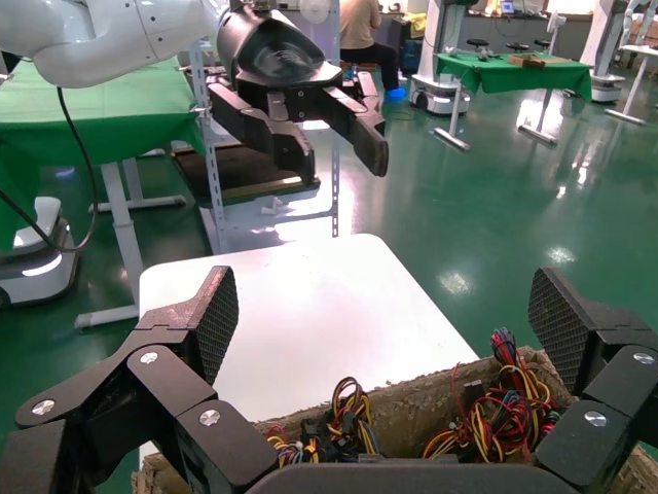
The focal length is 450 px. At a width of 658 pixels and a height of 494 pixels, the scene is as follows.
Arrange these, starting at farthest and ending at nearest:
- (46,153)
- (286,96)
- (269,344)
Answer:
1. (46,153)
2. (269,344)
3. (286,96)

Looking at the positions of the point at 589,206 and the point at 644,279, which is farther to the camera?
the point at 589,206

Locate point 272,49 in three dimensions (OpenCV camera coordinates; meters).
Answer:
(-0.041, -0.145, 0.334)

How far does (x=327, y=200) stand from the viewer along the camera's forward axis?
1.973m

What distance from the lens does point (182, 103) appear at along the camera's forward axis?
1.457 metres

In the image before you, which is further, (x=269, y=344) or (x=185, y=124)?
(x=185, y=124)

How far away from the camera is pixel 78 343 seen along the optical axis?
1.787 m

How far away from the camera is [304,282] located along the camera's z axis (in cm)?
100.4

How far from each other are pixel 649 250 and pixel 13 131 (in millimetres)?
2876

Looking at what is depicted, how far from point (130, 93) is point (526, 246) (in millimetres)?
2010

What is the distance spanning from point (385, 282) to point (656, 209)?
2679mm

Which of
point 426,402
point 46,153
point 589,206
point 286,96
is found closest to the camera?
point 286,96

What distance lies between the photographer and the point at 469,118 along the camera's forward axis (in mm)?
4239

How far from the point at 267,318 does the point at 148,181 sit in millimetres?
2395

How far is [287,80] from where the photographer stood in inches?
12.36

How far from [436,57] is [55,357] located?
3646 mm

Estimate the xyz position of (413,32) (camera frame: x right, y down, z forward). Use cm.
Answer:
(103.9, -261.7, 542.8)

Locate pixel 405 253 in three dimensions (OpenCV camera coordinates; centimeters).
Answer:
(40.1, 3.5, 232.3)

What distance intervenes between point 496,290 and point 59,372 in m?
1.832

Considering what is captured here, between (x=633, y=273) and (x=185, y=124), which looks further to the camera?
(x=633, y=273)

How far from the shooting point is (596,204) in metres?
2.813

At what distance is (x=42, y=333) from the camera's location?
1.837 metres

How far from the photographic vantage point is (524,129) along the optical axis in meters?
3.958
